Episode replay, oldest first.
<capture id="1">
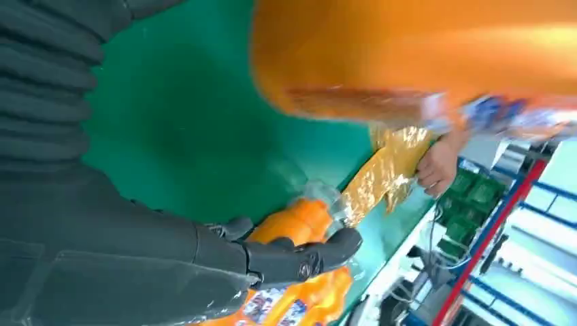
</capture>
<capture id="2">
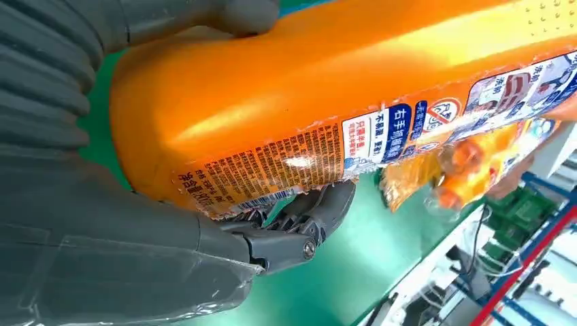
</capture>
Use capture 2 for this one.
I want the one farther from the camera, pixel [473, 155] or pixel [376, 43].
pixel [473, 155]

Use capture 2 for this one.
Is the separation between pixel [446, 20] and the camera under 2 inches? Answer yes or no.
no

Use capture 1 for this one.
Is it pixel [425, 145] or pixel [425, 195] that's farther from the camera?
pixel [425, 195]

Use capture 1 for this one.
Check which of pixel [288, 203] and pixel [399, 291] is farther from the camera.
pixel [399, 291]

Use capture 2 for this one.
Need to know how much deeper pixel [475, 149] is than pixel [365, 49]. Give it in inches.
12 inches

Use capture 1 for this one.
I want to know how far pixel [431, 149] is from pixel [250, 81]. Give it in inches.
20 inches

